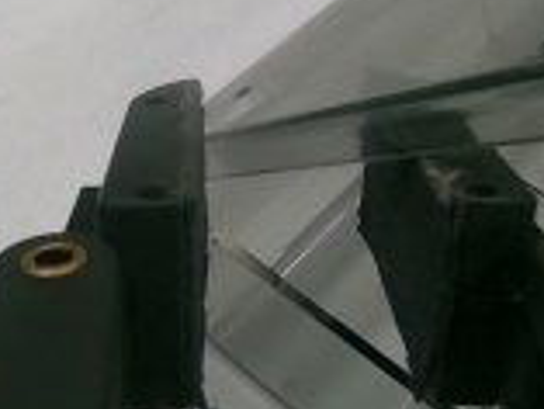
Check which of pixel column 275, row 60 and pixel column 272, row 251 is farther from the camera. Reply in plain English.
I'd go with pixel column 275, row 60.

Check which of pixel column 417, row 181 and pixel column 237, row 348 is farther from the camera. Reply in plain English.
I'd go with pixel column 237, row 348.

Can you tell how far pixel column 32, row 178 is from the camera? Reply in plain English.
It's about 183 millimetres away.

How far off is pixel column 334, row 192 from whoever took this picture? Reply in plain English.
Maybe 185 millimetres.

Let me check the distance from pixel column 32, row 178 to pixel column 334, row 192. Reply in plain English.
I'd say 74 millimetres.

